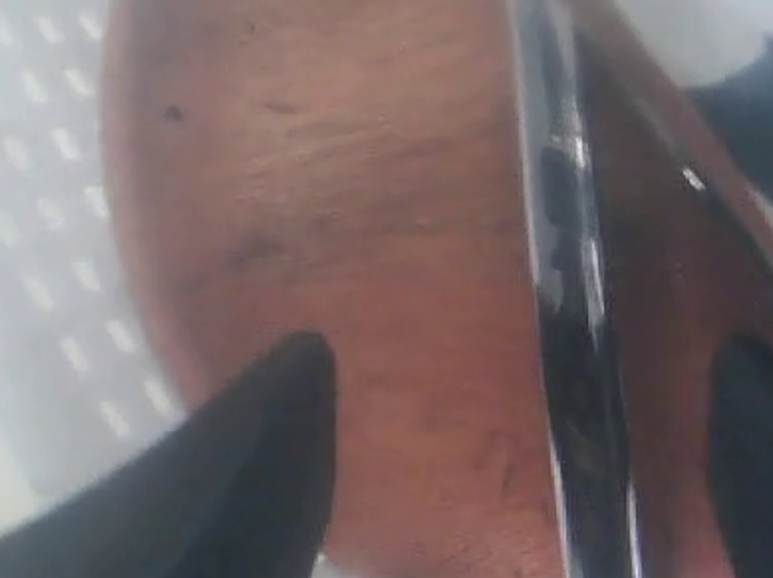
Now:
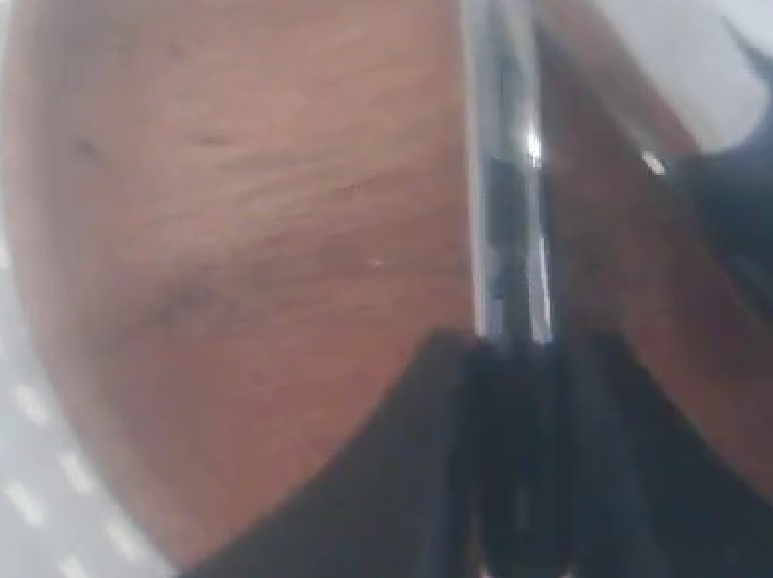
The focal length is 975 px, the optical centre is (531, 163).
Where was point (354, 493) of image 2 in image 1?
on the gripper
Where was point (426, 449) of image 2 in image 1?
on the gripper
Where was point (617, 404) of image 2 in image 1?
on the gripper
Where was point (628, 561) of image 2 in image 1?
on the gripper
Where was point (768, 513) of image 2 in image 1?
on the gripper
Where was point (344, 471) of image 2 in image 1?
on the gripper
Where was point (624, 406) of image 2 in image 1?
on the gripper
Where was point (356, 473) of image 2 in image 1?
on the gripper
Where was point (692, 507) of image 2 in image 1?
on the gripper
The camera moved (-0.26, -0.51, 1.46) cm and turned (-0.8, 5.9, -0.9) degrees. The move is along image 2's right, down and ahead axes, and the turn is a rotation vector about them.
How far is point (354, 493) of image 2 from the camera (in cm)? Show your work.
In image 1: it moves with the camera, so can't triangulate
Estimated depth: about 7.8 cm
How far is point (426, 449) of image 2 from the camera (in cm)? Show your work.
In image 1: it moves with the camera, so can't triangulate
Estimated depth: about 8.6 cm
